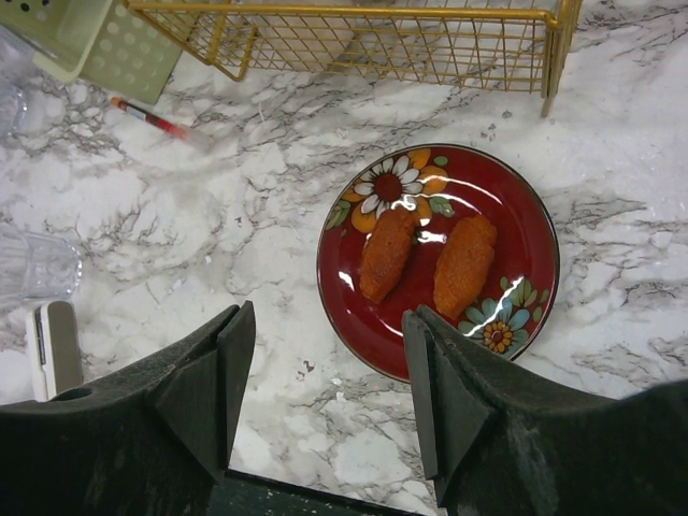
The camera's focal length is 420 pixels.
Input: If the green basket at (94,51) swapped spots with whatever lies at the centre of the frame, would the centre item head right or left?
Output: left
Input: In a selfie-style mirrored version of this photo, is the green basket at (94,51) on the left side?
Output: no
